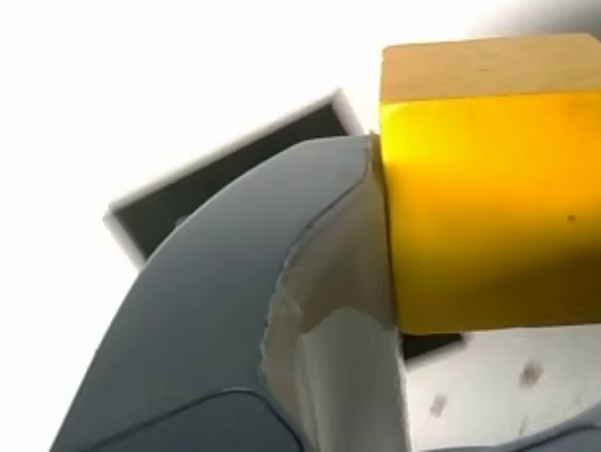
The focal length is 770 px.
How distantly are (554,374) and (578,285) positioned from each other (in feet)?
0.62

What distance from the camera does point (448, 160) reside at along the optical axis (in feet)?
0.36

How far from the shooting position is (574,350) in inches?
11.03

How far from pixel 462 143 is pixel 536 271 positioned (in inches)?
0.90

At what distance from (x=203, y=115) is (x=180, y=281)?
0.18 m

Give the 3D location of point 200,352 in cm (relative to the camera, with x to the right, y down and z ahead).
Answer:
(-1.0, 1.3, 8.3)

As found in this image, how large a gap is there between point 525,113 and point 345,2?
5.80 inches

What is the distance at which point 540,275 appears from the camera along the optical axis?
11.3 cm

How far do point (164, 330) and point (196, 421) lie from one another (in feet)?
0.05

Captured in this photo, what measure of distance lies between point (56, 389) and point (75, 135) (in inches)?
4.52

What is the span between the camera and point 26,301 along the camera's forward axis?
0.31 meters

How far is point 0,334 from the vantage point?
1.061 feet

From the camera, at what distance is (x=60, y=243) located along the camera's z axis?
300mm

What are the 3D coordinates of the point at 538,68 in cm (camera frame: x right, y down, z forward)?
(3.7, -2.5, 11.6)

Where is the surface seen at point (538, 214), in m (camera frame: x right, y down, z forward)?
(0.035, -0.002, 0.109)

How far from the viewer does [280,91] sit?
0.26 metres

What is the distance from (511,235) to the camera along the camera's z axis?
0.11 m

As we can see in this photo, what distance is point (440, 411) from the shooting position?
302 millimetres
